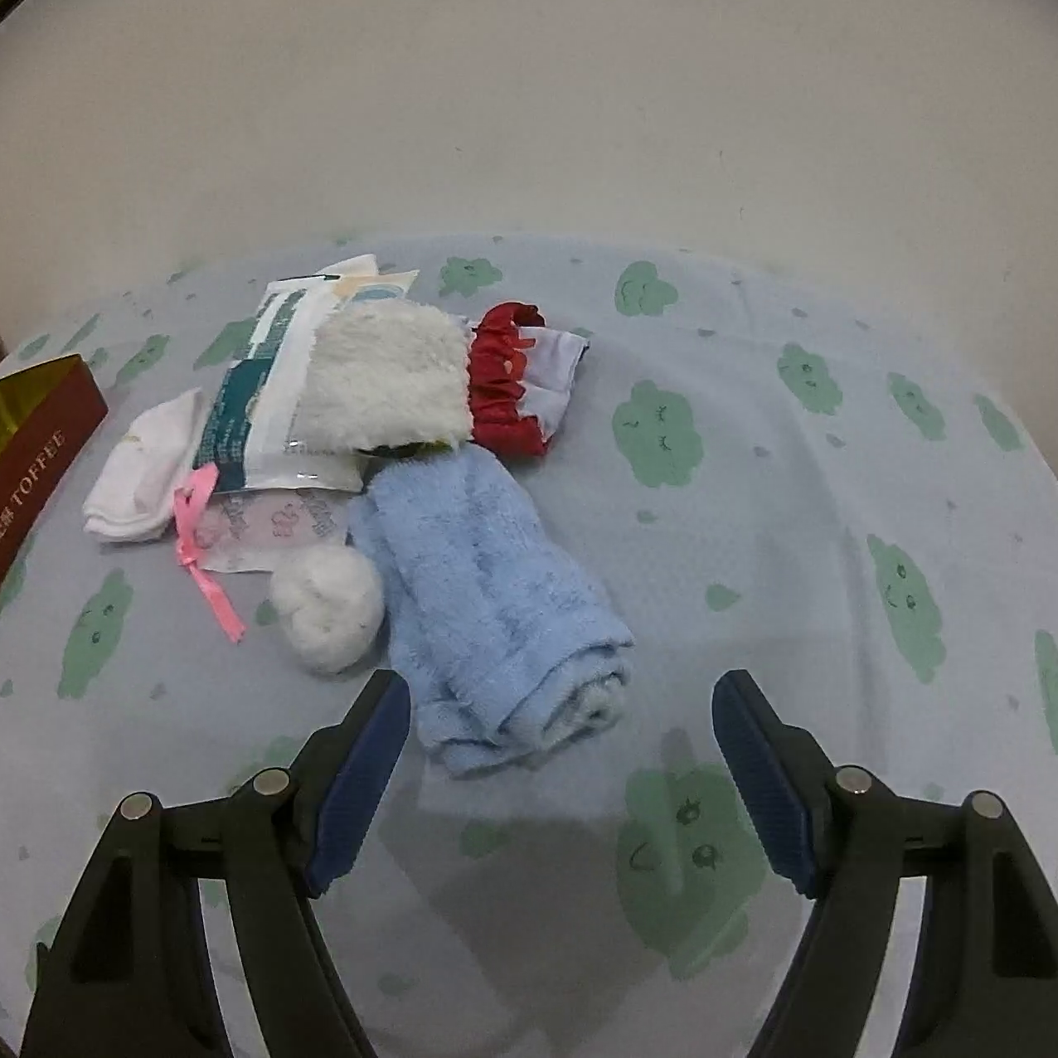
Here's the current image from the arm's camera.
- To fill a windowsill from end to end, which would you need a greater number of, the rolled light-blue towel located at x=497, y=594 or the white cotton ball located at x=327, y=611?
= the white cotton ball
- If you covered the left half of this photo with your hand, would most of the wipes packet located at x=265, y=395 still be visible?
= no
